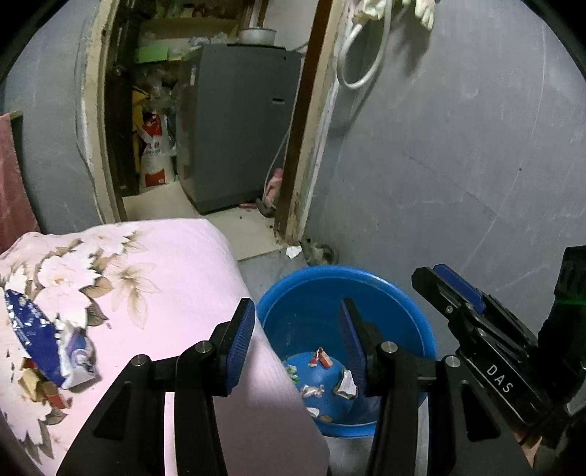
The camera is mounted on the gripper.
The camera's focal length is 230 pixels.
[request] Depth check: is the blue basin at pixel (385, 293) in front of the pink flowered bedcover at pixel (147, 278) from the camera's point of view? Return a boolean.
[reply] False
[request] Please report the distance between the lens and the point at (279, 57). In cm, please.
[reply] 76.1 cm.
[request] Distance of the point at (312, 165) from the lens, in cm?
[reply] 80.5 cm.
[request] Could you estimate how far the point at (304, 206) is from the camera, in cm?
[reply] 92.3 cm.
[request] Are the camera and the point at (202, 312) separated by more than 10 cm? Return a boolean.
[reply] True
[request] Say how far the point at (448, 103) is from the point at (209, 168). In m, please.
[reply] 0.984 m.
